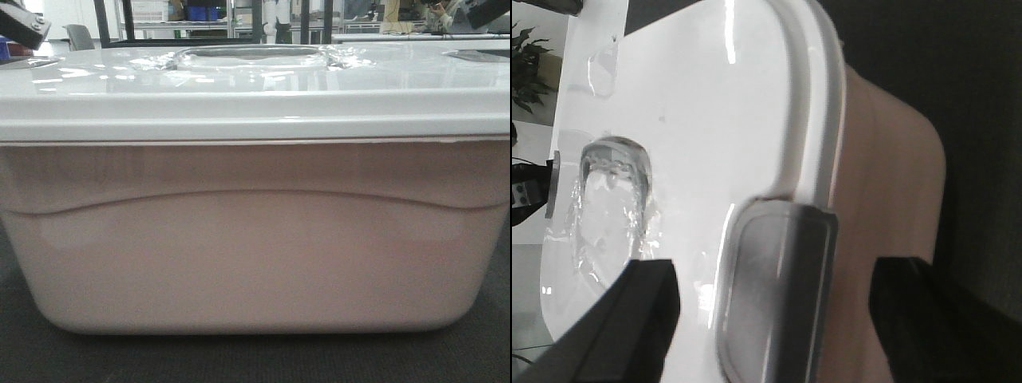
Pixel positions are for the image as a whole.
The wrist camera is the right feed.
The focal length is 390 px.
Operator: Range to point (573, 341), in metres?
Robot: ~0.073 m
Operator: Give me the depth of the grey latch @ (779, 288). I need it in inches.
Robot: ~4.6 in
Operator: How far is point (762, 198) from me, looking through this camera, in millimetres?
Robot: ~131 mm
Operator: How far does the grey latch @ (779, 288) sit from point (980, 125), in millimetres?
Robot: ~174 mm
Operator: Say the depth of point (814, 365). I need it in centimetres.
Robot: ~12.2 cm
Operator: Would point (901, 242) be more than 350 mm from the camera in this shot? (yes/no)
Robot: No
